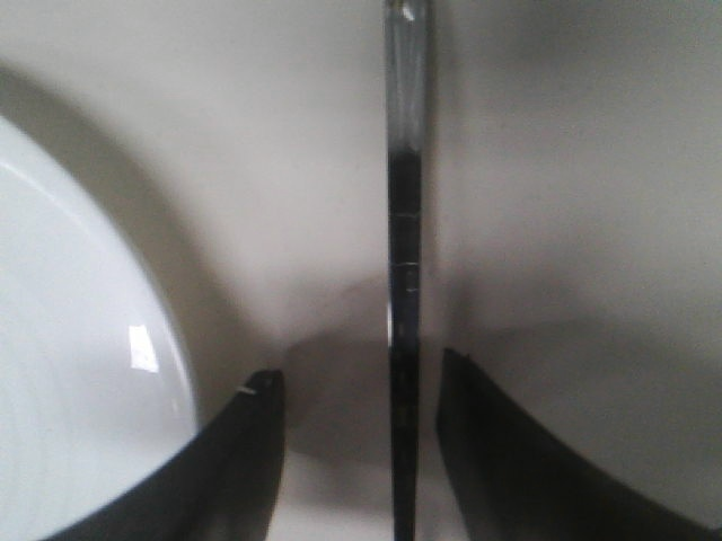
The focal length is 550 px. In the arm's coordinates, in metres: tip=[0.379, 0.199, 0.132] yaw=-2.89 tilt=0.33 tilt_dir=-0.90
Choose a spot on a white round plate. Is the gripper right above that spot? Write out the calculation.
White round plate: at (98, 402)
Going straight down, the gripper lands at: (377, 394)
Error right in the picture ≈ -0.064 m
Error up in the picture ≈ 0.000 m
Picture right, in the arm's axes = (cos(yaw), sin(yaw)) = (cos(-2.89), sin(-2.89)) = (-0.969, -0.249)
Picture up, in the arm's axes = (-sin(yaw), cos(yaw)) = (0.249, -0.969)
Move = error right × picture right + error up × picture up = -0.064 × (-0.969, -0.249) + 0.000 × (0.249, -0.969) = (0.062, 0.016) m
Target = tip + move = (0.379, 0.199) + (0.062, 0.016) = (0.441, 0.215) m
Length of the move = √(0.062² + 0.016²) = 0.064 m
Lined up (within 0.02 m)? 0.064 ≥ 0.02, so no
